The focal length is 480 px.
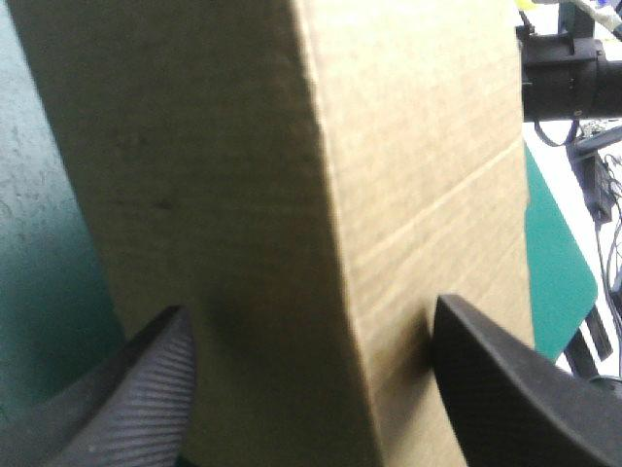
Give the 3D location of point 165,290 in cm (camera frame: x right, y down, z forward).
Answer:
(-4.2, 2.4, 14.2)

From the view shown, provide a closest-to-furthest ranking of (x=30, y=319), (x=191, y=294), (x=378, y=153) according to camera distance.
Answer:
(x=378, y=153), (x=191, y=294), (x=30, y=319)

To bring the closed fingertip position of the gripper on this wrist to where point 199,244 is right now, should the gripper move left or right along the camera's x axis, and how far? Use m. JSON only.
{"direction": "left", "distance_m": 0.029}

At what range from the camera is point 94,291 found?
309mm

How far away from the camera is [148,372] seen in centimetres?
8.9

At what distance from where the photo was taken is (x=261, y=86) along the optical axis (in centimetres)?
9.1

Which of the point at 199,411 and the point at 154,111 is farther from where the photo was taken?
the point at 199,411

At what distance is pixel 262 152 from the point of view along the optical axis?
9.7 cm

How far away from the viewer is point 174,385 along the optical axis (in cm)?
10.2

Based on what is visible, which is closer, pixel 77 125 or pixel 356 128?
pixel 356 128

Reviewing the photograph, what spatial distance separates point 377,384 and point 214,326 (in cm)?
4.8

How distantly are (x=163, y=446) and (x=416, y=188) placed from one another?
0.080 metres

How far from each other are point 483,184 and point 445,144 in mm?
35

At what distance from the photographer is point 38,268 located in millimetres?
294

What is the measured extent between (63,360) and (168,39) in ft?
0.818

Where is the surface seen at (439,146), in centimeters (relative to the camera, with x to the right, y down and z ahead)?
(3.6, -1.7, 13.0)

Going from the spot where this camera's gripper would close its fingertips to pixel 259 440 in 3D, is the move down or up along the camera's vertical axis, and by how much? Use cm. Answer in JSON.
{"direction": "down", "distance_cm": 3.5}

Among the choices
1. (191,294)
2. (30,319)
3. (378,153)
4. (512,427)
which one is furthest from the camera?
(30,319)

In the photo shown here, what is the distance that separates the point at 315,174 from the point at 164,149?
0.046m

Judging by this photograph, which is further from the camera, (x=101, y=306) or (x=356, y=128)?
(x=101, y=306)

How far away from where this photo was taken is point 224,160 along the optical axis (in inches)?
4.13

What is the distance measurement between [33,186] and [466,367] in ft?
0.974

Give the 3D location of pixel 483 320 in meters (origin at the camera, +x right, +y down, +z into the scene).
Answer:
(0.037, 0.023, 0.101)

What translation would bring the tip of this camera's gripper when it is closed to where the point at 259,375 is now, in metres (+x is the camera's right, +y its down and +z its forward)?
(-0.014, 0.012, 0.006)

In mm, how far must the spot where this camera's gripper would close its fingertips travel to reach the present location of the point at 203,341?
36

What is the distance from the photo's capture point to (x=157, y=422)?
0.306 feet

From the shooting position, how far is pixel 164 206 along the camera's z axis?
4.98 inches
